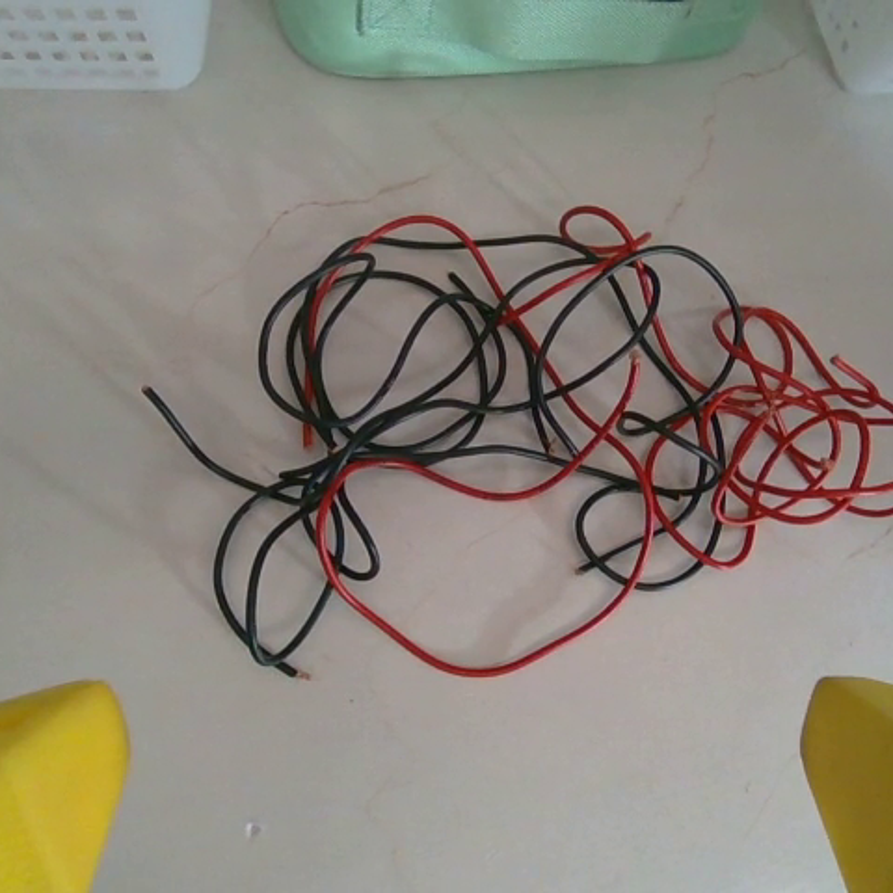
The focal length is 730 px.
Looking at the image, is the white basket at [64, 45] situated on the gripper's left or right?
left
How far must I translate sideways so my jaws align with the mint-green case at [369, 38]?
left 4.0 centimetres
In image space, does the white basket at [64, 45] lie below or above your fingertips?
above
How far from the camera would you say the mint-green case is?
32.3 centimetres
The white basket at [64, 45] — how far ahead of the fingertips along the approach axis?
24.8 centimetres
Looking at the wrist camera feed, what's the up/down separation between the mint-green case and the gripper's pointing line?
up 9.5 centimetres
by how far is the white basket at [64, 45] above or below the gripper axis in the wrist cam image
up 9.0 centimetres
